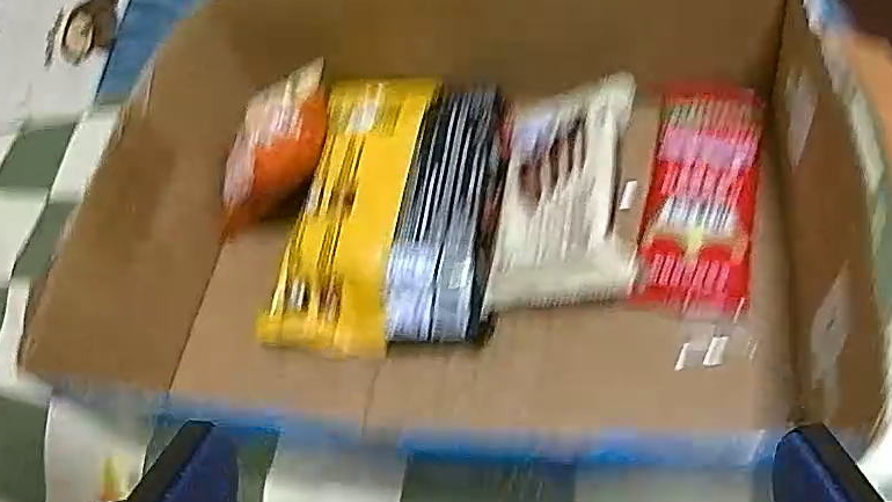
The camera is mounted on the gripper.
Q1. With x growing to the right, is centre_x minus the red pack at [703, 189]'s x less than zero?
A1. yes

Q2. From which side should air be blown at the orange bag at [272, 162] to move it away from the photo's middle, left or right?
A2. right

